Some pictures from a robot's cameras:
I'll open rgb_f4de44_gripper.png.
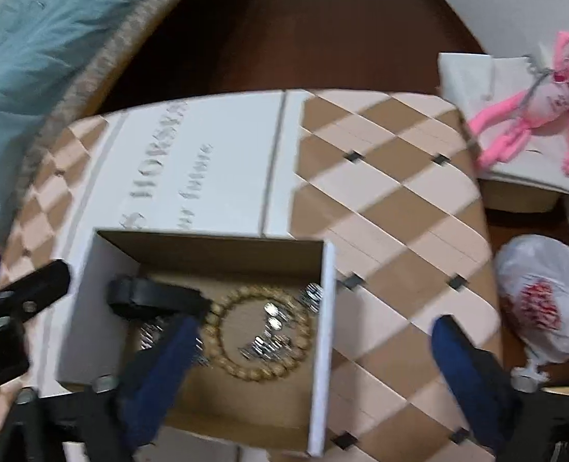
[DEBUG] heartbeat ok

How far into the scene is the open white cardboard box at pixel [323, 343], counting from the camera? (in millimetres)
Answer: 154 mm.
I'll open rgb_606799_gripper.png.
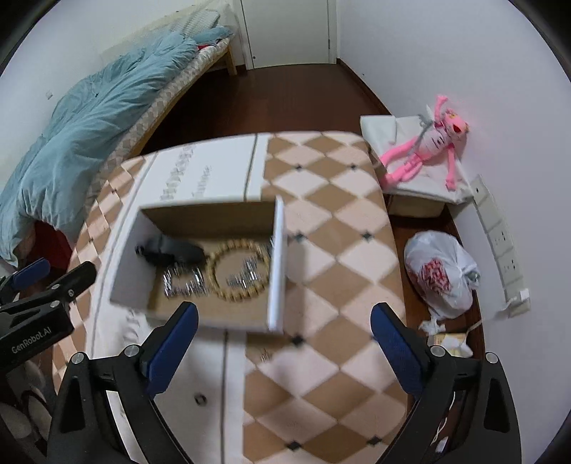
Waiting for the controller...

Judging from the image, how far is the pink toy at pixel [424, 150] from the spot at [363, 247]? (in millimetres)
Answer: 618 mm.
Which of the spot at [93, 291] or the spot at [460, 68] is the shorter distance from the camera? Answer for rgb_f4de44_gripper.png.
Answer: The spot at [93, 291].
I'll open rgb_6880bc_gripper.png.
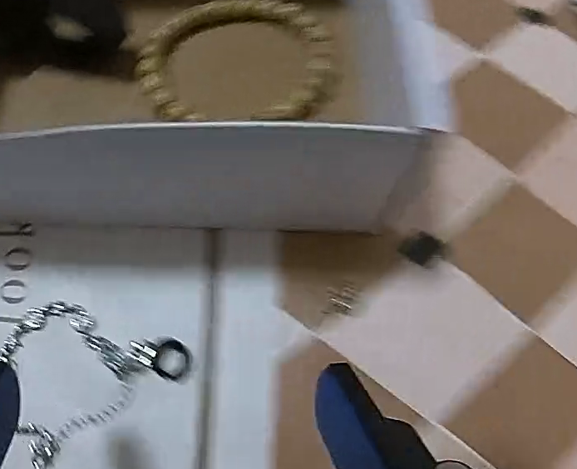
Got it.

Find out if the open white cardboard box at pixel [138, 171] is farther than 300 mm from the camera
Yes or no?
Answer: No.
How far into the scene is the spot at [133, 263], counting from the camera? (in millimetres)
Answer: 178 mm.
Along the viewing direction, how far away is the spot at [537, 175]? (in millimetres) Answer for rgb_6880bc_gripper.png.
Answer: 197 mm.
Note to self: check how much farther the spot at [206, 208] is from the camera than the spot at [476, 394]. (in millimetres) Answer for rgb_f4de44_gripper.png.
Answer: 223 mm.
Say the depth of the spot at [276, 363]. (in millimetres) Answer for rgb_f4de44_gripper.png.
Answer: 214 mm.
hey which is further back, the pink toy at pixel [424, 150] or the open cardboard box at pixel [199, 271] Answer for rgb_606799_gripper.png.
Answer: The pink toy.
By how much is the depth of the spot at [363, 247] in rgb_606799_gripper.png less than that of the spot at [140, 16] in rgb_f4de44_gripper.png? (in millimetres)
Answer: 393 mm.
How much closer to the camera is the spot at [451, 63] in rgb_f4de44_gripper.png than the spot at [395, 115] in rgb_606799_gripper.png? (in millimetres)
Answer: 278 mm.
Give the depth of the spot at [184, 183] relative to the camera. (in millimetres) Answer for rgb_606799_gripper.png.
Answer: 333 mm.
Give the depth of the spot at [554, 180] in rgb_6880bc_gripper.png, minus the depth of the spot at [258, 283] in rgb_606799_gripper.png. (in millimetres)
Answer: -40 mm.
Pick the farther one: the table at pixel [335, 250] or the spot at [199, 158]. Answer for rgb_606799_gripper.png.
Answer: The spot at [199, 158].
